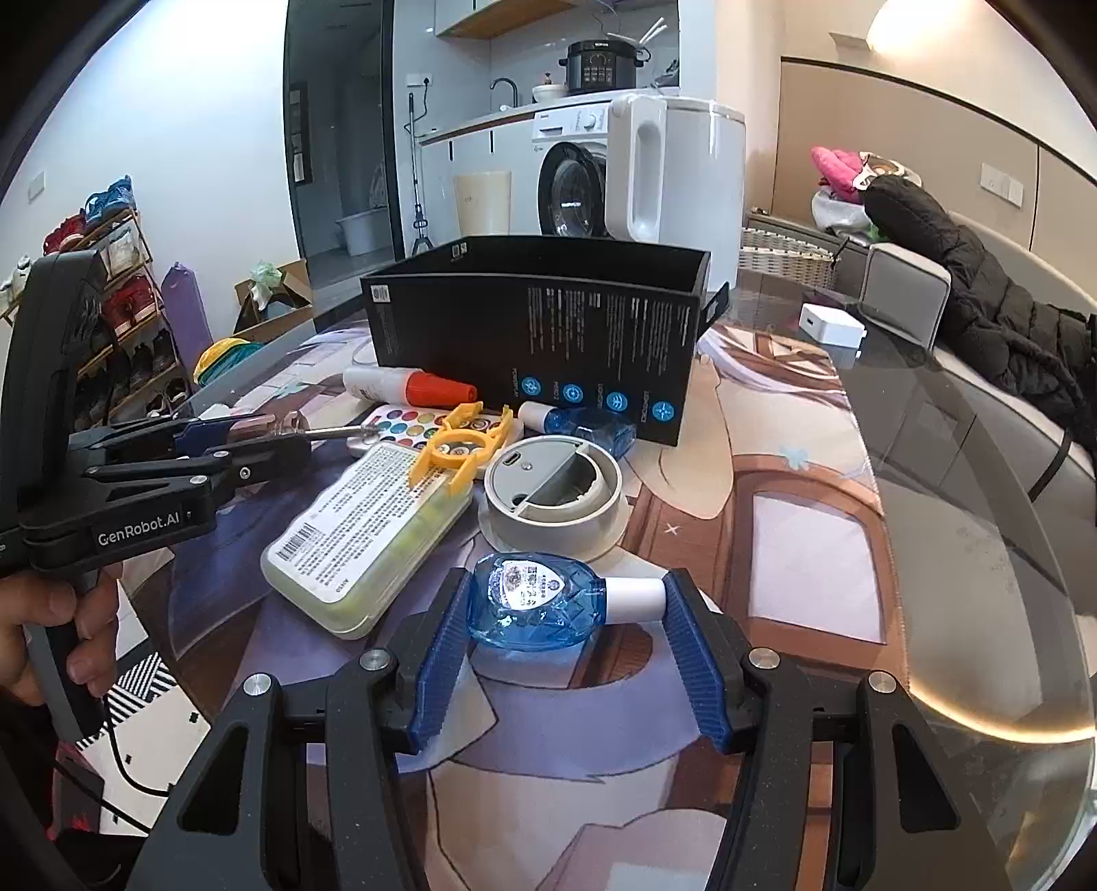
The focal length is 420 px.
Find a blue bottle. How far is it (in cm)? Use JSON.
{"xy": [527, 601], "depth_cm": 10.7}
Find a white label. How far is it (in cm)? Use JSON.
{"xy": [356, 518], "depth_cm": 13.5}
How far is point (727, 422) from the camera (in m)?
0.212
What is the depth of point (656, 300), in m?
0.153
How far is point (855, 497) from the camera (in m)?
0.167
